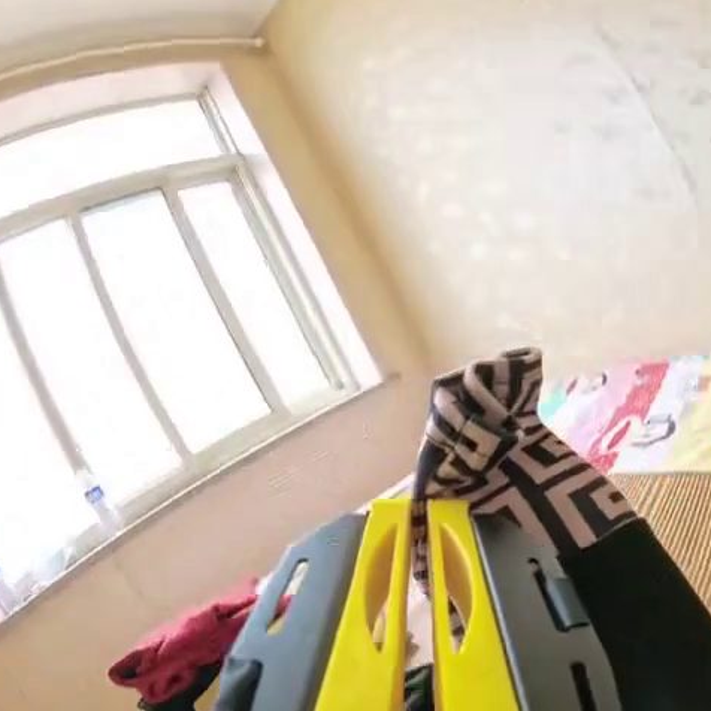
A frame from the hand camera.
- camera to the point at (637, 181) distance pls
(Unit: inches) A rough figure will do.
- 52 inches
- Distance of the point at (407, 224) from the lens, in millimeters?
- 2201 millimeters
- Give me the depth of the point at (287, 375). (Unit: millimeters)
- 2194 millimeters
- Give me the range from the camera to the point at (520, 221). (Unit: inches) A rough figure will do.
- 69 inches
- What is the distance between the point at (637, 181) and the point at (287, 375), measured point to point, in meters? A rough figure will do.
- 1.79 meters
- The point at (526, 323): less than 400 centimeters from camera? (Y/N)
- Y
